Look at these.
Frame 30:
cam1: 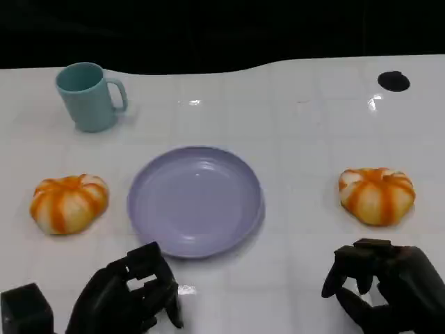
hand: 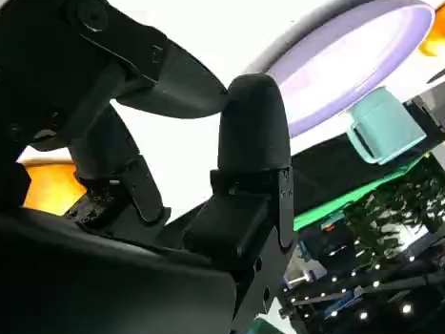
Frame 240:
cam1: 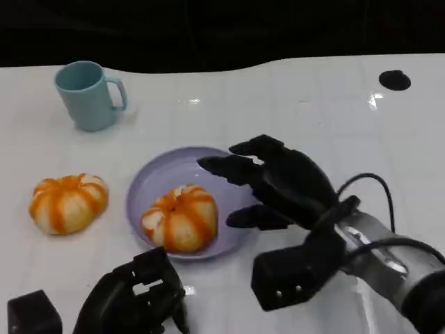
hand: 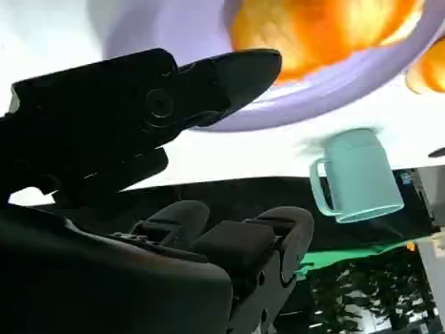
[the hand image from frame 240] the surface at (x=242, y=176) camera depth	510 mm
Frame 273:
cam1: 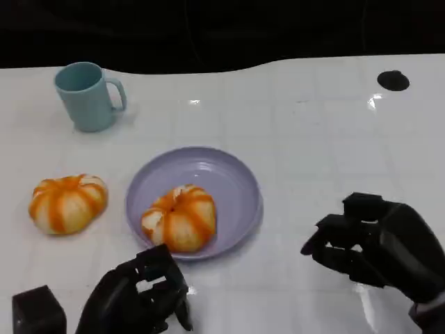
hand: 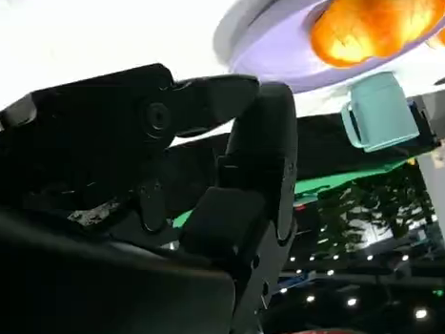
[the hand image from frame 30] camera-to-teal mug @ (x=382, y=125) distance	517 mm
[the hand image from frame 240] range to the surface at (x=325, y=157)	429 mm
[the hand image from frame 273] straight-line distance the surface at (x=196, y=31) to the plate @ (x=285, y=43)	83 mm
